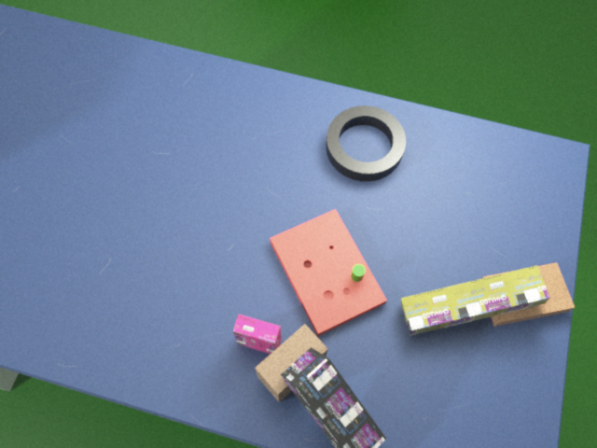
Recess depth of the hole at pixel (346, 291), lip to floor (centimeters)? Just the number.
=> 0.4
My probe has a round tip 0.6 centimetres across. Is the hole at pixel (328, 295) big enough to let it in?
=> yes
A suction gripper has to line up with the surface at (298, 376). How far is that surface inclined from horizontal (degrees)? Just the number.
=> 54
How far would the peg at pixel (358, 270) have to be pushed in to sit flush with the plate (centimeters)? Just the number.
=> 2.3
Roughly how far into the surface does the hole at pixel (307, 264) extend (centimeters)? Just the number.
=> 1.0
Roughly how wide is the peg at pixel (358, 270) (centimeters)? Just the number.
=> 1.6
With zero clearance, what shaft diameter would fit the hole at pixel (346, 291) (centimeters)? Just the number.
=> 0.9
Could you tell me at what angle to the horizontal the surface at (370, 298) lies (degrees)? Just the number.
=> 0
